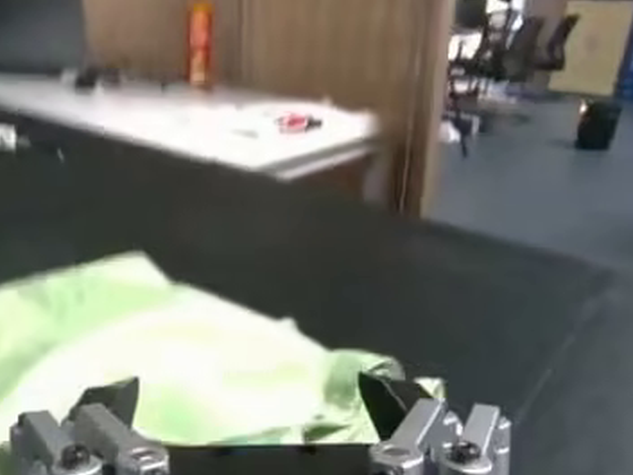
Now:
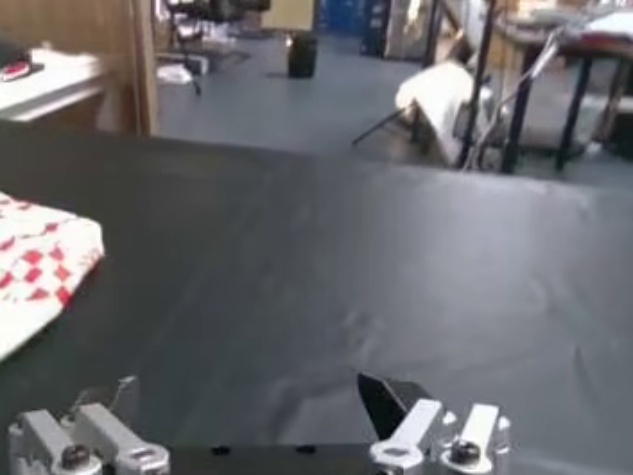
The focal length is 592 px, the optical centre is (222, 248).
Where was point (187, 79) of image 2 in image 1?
[454, 139]
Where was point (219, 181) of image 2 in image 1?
[523, 297]
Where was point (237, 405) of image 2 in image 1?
out of view
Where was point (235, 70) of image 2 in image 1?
[512, 134]
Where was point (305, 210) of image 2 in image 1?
out of view
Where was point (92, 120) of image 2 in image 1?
[358, 183]
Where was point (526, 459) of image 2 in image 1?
out of view
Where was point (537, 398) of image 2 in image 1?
out of view
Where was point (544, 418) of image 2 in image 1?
out of view
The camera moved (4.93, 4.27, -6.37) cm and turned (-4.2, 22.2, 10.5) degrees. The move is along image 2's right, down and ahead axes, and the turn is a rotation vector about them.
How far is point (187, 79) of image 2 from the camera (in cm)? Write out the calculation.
Same point in image 1: (454, 139)
Lens distortion: small
Corrected for the turn = (454, 139) rotated by (4.2, -22.2, -10.5) degrees = (191, 83)
Shift in x = 191 - 187 = 4 px, too small to triangulate
Depth ≈ 482.8 cm
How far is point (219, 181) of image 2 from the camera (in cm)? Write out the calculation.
Same point in image 1: (523, 297)
Lens distortion: small
Corrected for the turn = (523, 297) rotated by (4.2, -22.2, -10.5) degrees = (272, 220)
Shift in x = 272 - 219 = 53 px
Pixels from centre = 272 - 222 = 50 px
Depth = (focal length × move right - pixels from centre × move ahead) / shift = (592 × 4.93 - 50 × (-6.37)) / 53 = (2918.56 - (-318.5)) / 53 = 3237.06 / 53 = 61.1 cm
